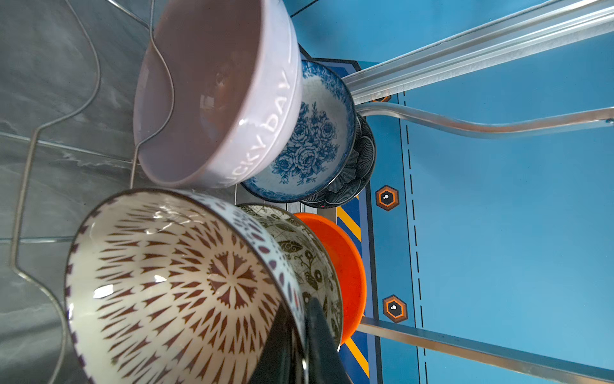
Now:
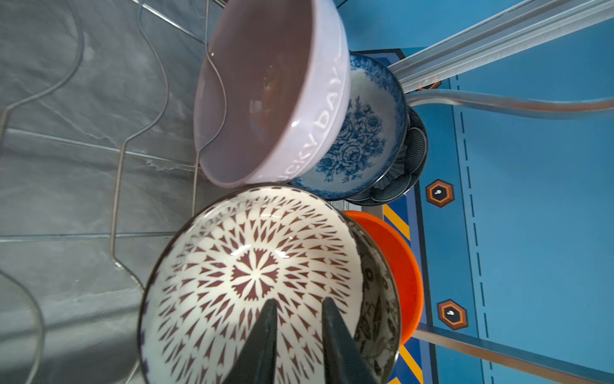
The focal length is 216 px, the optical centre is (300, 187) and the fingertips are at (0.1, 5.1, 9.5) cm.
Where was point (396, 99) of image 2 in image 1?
[347, 109]
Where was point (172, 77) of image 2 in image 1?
[104, 60]
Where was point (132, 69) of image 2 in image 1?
[47, 44]
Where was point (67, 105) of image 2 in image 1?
out of view
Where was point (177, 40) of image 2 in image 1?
[113, 19]
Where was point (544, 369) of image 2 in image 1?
[462, 349]
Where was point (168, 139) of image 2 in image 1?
[95, 130]
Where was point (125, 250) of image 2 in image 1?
[33, 258]
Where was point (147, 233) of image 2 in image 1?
[62, 238]
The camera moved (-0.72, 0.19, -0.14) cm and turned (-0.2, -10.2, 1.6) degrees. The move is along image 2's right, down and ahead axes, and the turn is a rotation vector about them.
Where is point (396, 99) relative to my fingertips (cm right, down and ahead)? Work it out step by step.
Match in image 1: (347, 109)
Lens distortion: small
With the camera's turn undone = (347, 109) rotated by (0.2, 10.2, -1.6) degrees = (387, 102)
Shift in x = 387 - 396 = -9 px, too small to triangulate
Depth ≈ 17.2 cm
Right of the camera ≈ 7.7 cm
Down from the camera ≈ -6.5 cm
Offset = (right, down, depth) - fingertips = (7.7, -6.5, 17.2) - (0.1, 5.1, 9.5) = (7.6, -11.6, 7.7) cm
Between the fingers? no
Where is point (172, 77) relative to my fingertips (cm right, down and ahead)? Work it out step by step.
Match in image 1: (104, 60)
Lens distortion: small
With the camera's turn undone = (104, 60) rotated by (0.2, 10.2, -1.6) degrees = (162, 80)
Shift in x = 162 - 172 = -10 px
Pixels from centre = 162 - 300 = -138 px
Depth = (focal length * move right - pixels from centre * move ahead) / shift = (216 * (-0.72) - (-138) * (-0.14)) / (-10) = (-155.52 - 19.32) / (-10) = -174.84 / (-10) = 17.5 cm
Right of the camera ≈ -10.4 cm
Down from the camera ≈ -8.3 cm
Offset = (right, down, depth) - fingertips = (-10.4, -8.3, 17.5) - (0.1, 5.1, 9.5) = (-10.5, -13.4, 8.0) cm
Between the fingers? no
